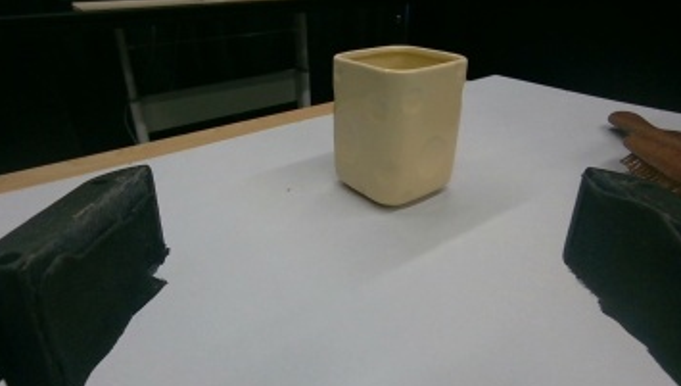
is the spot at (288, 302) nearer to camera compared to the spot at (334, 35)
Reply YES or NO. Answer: YES.
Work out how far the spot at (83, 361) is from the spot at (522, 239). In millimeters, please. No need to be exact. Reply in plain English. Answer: From the spot at (83, 361) to the spot at (522, 239) it is 290mm.
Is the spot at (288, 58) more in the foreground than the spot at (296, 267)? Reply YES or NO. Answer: NO.
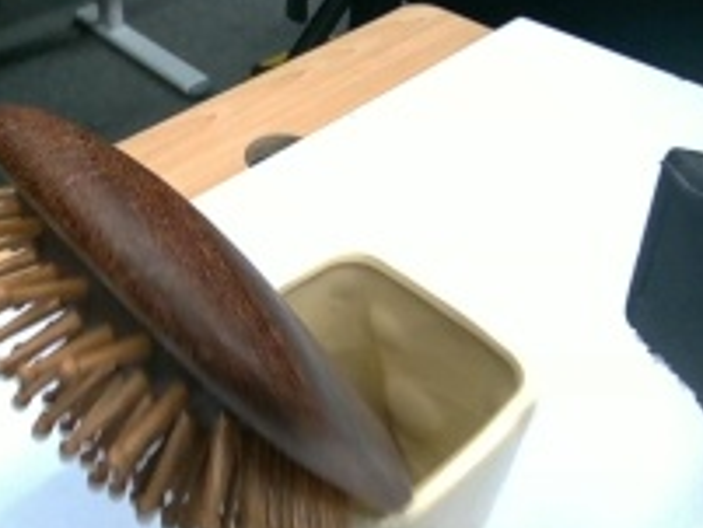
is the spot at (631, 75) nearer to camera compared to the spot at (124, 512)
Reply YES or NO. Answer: NO.
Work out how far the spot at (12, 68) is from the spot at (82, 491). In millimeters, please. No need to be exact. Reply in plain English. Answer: From the spot at (12, 68) to the spot at (82, 491) it is 1628mm.
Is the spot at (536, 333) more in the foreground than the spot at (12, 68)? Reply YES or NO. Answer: YES.
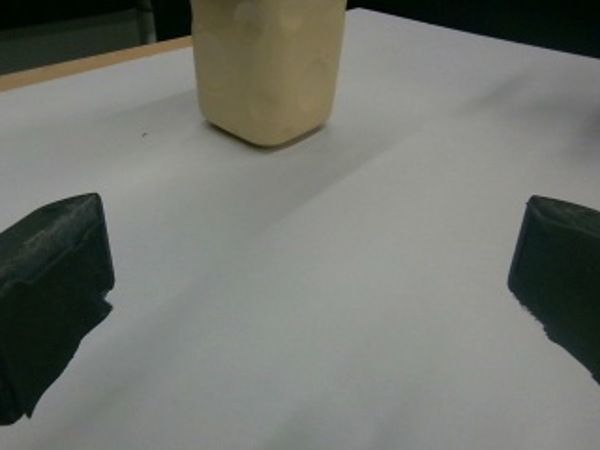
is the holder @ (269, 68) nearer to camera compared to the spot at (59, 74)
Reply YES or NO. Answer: YES.
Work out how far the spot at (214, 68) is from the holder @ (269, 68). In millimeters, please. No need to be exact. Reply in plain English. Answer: From the spot at (214, 68) to the holder @ (269, 68) it is 45mm.
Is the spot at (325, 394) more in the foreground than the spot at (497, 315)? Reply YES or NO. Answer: YES.
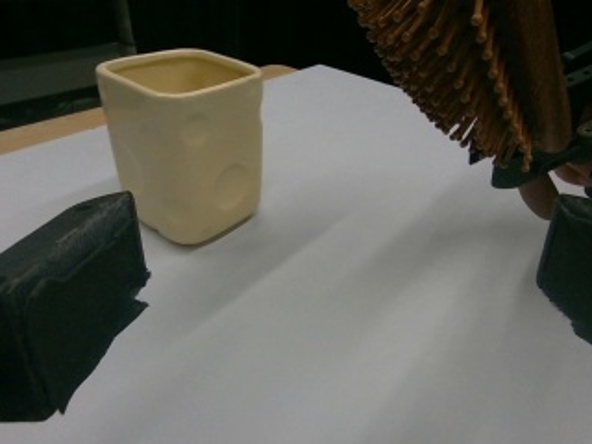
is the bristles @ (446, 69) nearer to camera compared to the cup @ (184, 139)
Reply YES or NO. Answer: YES.
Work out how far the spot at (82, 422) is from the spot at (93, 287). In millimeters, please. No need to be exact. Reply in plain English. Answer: From the spot at (82, 422) to the spot at (93, 287) it is 149mm.
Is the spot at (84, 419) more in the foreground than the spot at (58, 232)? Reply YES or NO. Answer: NO.
